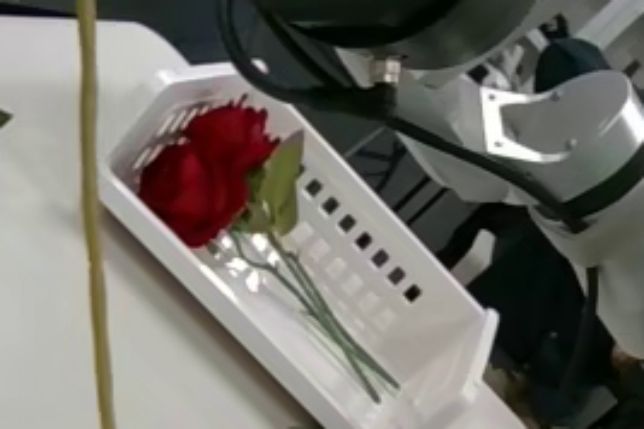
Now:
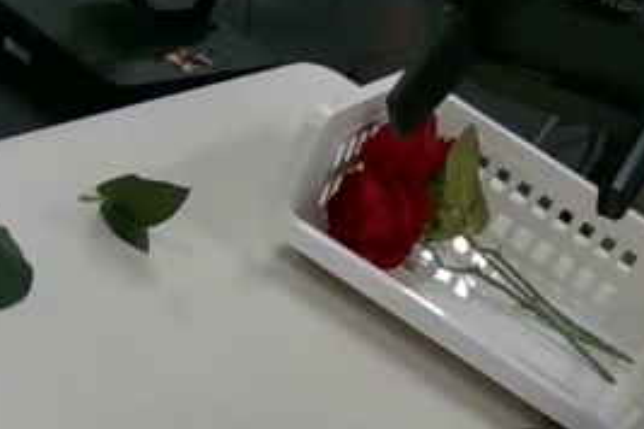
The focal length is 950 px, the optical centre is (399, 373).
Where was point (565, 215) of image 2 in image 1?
[364, 238]
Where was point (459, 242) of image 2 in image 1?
[260, 238]
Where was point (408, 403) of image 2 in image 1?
[187, 380]
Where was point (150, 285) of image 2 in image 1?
out of view
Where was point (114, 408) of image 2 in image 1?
out of view
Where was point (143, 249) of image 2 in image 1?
out of view
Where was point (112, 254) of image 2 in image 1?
out of view
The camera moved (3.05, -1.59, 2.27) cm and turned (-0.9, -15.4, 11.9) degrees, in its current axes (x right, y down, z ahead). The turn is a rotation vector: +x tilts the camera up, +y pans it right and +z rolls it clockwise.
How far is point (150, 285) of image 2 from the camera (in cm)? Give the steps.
Match in image 1: out of view, so can't triangulate
Depth by eye: about 67.7 cm
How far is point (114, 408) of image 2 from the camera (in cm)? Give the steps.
Match in image 1: out of view, so can't triangulate
Depth by eye: about 56.8 cm
